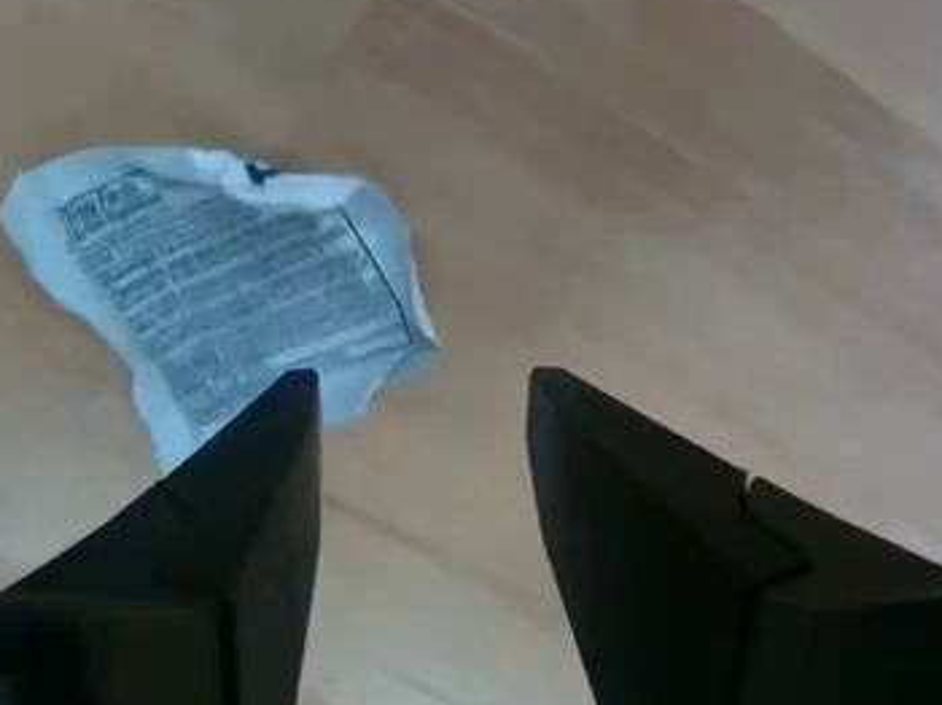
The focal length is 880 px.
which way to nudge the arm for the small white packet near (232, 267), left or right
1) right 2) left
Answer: 2
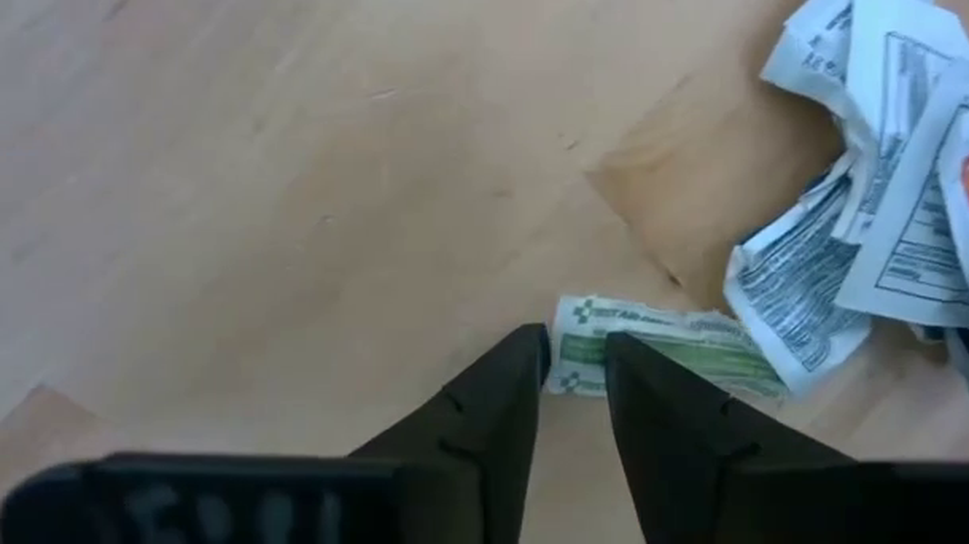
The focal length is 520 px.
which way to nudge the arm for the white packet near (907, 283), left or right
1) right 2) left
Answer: 1
